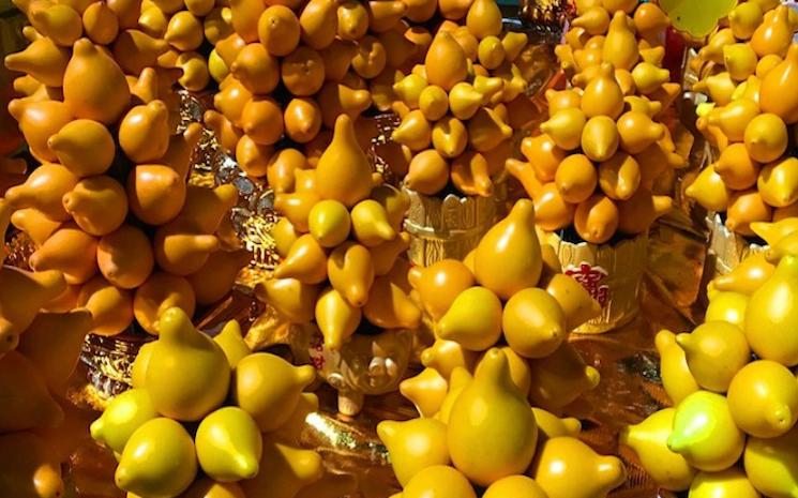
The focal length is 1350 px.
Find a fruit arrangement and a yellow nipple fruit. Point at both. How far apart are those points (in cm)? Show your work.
Fruit arrangement: pixel (342, 247), depth ≈ 106.6 cm
Yellow nipple fruit: pixel (492, 424), depth ≈ 81.3 cm
Offset across the image ≈ 14.7 cm
Depth offset = 106.6 - 81.3 = 25.3 cm
Total distance = √(offset across the image² + depth offset²) = √(14.7² + 25.3²) = 29.3 cm
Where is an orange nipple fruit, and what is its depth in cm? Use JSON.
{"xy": [94, 85], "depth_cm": 99.8}
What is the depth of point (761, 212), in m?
1.220
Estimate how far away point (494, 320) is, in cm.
90.7
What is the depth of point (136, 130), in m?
1.009
